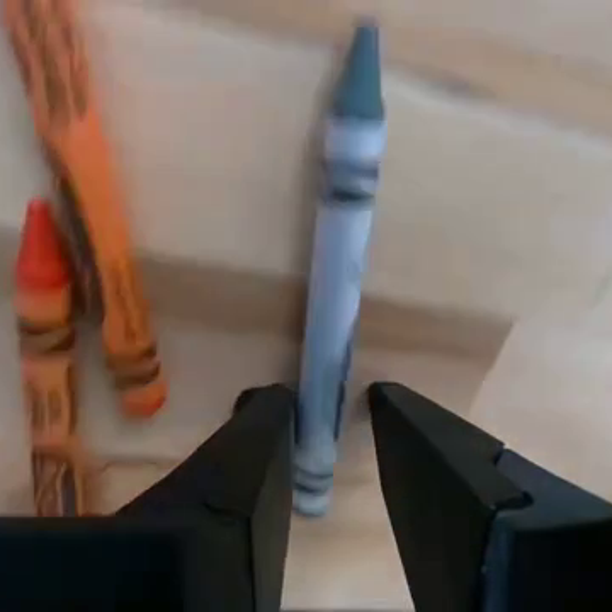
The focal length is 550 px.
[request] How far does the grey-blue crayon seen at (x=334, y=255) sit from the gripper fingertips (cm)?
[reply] Approx. 3.5cm.
